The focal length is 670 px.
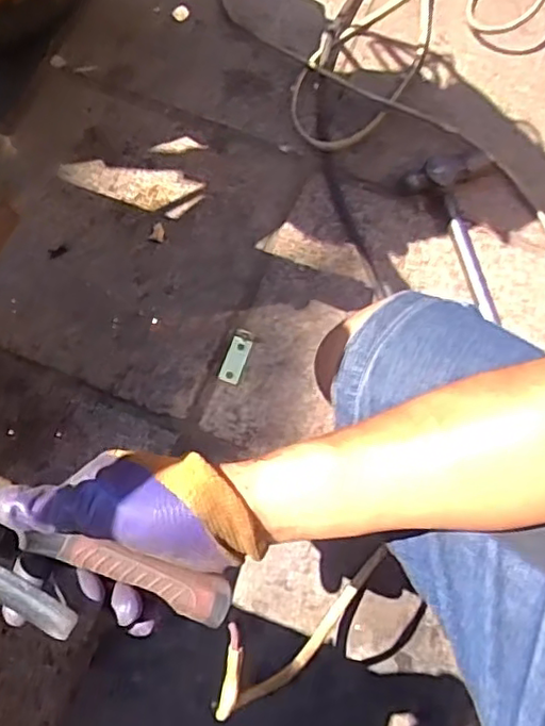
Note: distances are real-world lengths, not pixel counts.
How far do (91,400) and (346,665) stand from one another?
1.422 feet

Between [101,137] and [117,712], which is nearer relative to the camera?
[117,712]

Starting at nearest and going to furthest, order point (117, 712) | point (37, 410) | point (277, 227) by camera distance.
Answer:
point (117, 712)
point (37, 410)
point (277, 227)

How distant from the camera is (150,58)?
3.279 feet

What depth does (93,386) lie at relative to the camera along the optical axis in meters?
0.824

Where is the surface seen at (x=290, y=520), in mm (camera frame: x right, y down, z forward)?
(10, 94, 402)

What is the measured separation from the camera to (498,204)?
928 mm

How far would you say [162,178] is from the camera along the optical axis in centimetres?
91.9

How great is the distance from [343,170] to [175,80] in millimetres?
286

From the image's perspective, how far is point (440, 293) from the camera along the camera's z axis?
904 millimetres

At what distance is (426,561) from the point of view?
1.631 ft

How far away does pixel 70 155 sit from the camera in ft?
3.002

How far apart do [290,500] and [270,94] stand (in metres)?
0.719

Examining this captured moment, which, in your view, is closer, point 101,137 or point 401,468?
point 401,468

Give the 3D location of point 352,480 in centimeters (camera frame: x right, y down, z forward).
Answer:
(4.8, 7.1, 40.8)

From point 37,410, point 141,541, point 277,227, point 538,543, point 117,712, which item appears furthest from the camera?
point 277,227

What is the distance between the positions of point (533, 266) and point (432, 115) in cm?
25.5

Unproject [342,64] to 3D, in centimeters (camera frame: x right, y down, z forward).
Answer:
(10.1, -43.8, 98.4)

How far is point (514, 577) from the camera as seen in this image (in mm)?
465

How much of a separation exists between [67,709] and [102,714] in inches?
1.56

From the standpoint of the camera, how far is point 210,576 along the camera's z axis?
1.348 ft

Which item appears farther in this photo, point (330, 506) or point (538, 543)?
point (538, 543)

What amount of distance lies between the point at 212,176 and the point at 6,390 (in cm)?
39.8
